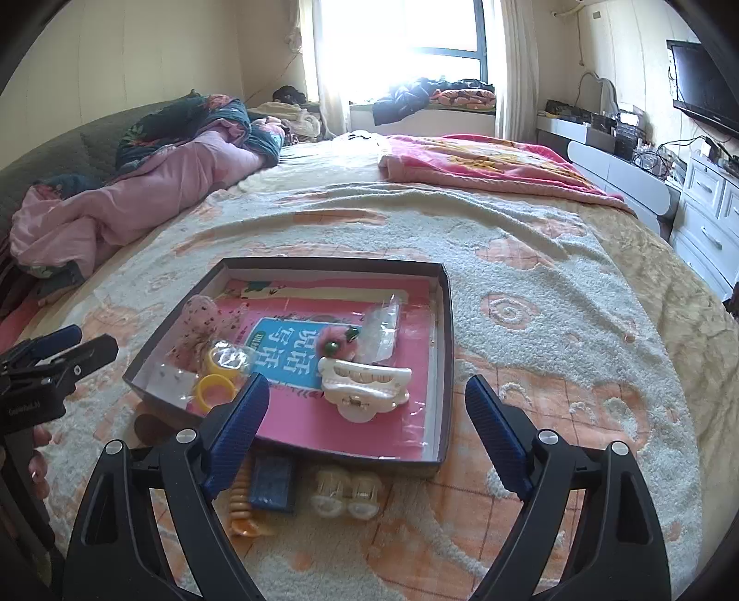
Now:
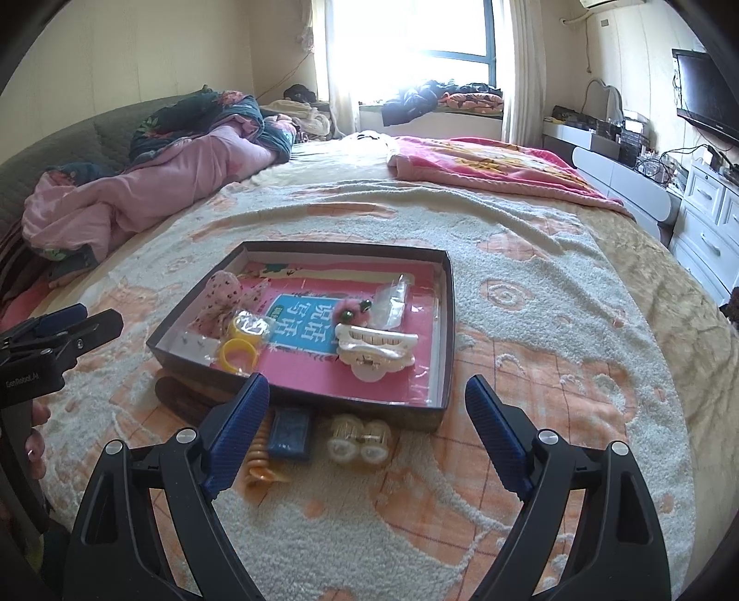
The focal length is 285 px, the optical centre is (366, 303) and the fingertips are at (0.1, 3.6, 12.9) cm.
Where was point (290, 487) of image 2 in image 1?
[275, 539]
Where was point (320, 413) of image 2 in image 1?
[304, 463]
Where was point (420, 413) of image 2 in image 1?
[414, 466]
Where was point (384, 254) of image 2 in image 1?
[375, 268]
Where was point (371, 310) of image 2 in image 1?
[359, 338]
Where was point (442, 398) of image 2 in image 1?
[439, 445]
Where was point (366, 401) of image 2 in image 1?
[352, 456]
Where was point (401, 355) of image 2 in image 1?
[392, 394]
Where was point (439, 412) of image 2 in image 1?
[436, 465]
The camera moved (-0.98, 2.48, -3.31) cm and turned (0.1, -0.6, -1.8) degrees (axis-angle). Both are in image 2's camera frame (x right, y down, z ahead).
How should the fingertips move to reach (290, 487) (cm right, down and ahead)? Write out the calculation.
In image 1: (275, 539)
Lens distortion: too large to triangulate
Depth: about 16.9 cm
Right of the camera: about -5.5 cm
Down from the camera: about 13.3 cm
From the fingertips = (right, down, depth) - fingertips = (-5.5, 13.3, 16.9) - (0.1, 3.6, 12.9) = (-5.6, 9.7, 4.0) cm
Between the fingers? no
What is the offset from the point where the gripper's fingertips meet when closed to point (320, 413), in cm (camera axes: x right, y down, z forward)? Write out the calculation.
In image 1: (304, 463)
Lens distortion: too large to triangulate
Depth: about 20.5 cm
Right of the camera: about -3.5 cm
Down from the camera: about 8.5 cm
From the fingertips = (right, down, depth) - fingertips = (-3.5, 8.5, 20.5) - (0.1, 3.6, 12.9) = (-3.6, 4.9, 7.6) cm
Between the fingers? no
